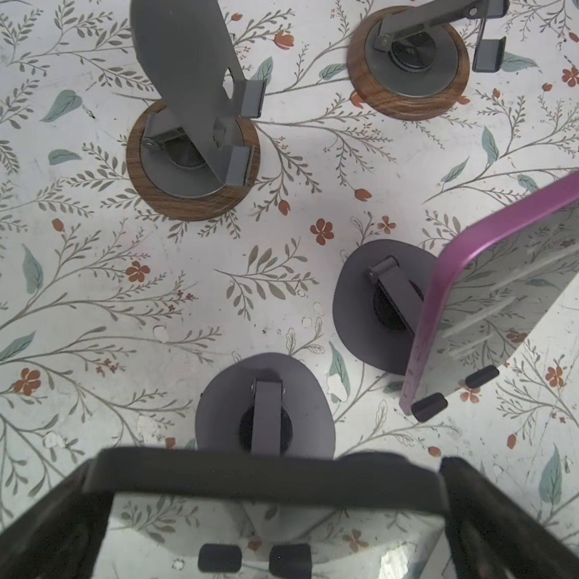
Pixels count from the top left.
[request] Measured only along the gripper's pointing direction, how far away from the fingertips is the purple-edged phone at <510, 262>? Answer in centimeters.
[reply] 3.1 cm.
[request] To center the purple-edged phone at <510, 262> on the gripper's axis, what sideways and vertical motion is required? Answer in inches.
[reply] 2.8 in to the right; 1.9 in up.
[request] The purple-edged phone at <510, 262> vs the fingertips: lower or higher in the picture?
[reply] Higher.
